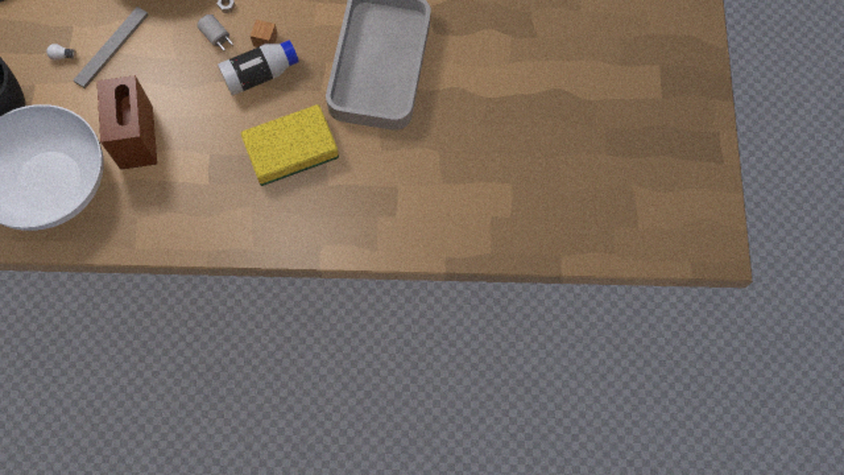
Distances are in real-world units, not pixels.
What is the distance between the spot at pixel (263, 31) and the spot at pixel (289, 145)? 16.5 cm.
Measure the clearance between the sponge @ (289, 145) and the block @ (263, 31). 10.7 cm.
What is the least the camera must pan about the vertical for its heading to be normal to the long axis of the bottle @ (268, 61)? 27°.
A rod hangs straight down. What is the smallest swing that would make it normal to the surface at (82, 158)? 29°.
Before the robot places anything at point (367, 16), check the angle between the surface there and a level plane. 0°.
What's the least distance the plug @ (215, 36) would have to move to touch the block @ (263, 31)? 2.4 cm.
